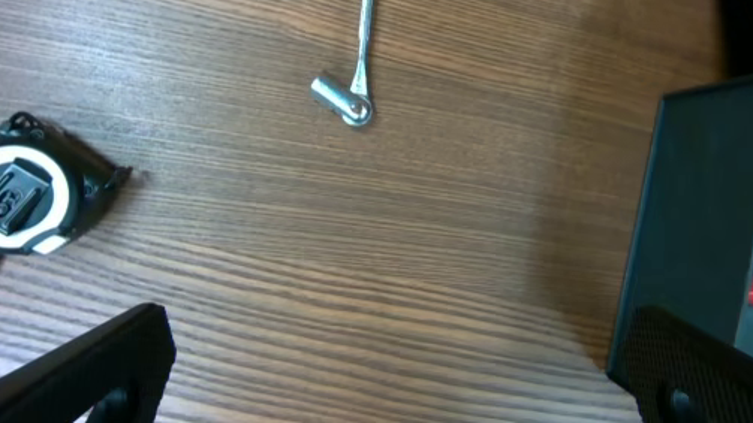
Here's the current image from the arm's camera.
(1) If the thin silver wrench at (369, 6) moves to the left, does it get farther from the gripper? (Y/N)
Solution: Y
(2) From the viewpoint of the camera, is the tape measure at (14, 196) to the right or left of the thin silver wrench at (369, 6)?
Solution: Left
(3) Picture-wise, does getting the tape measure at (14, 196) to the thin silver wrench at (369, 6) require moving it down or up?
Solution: Up
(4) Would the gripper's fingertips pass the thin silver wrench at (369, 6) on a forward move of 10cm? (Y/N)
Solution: N
